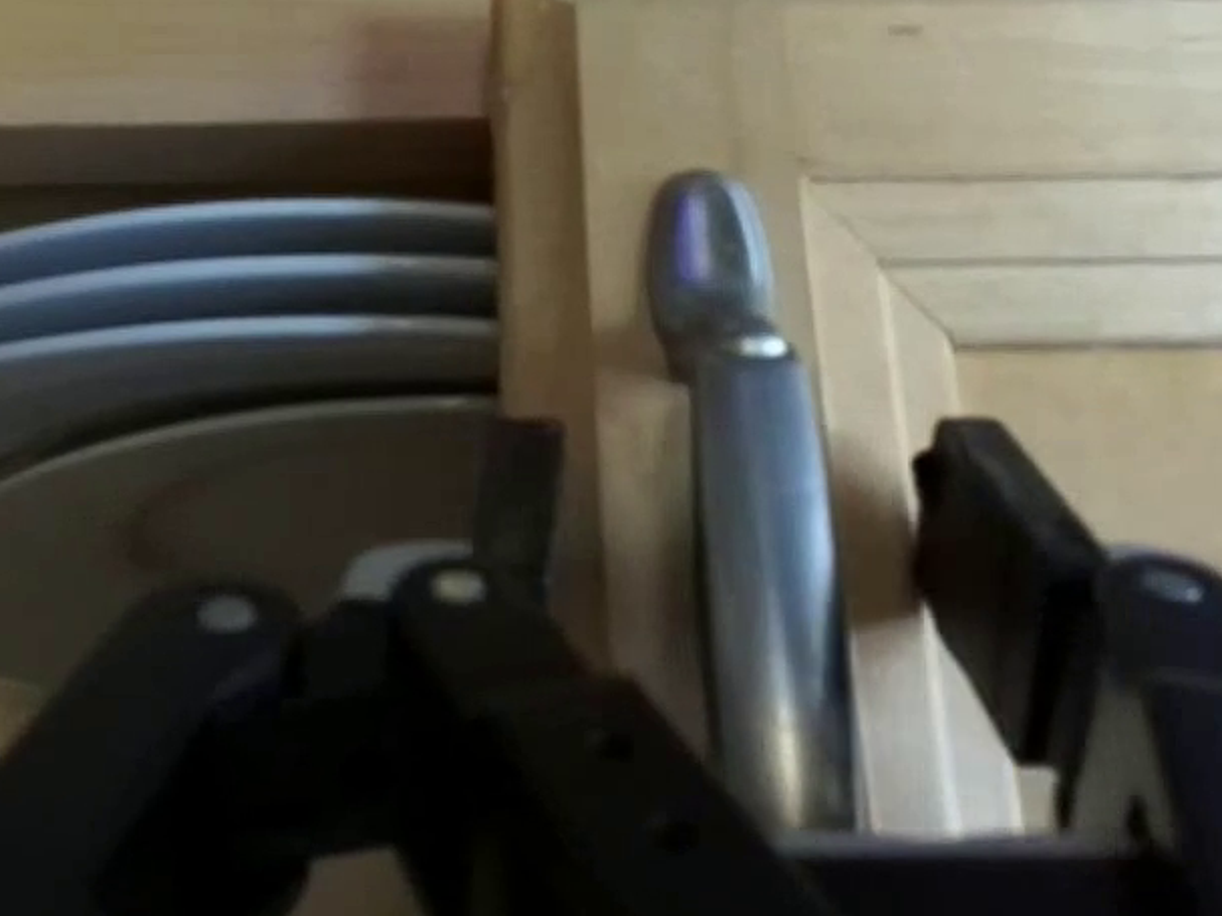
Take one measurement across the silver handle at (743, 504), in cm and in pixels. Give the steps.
True size ≈ 1.3 cm
Endpoints: (696, 511), (828, 492)
Size in pixels = sqrt((828 - 696)^2 + (511 - 492)^2) = 133 px
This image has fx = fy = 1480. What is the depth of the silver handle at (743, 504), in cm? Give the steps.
Depth = focal length * true size / size in pixels = 1480 * 1.3 / 133 = 14.5 cm
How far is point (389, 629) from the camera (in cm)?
12.5
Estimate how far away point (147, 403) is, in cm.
22.9
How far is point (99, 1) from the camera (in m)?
0.224
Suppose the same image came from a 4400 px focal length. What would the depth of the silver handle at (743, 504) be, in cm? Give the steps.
Depth = focal length * true size / size in pixels = 4400 * 1.3 / 133 = 43.0 cm
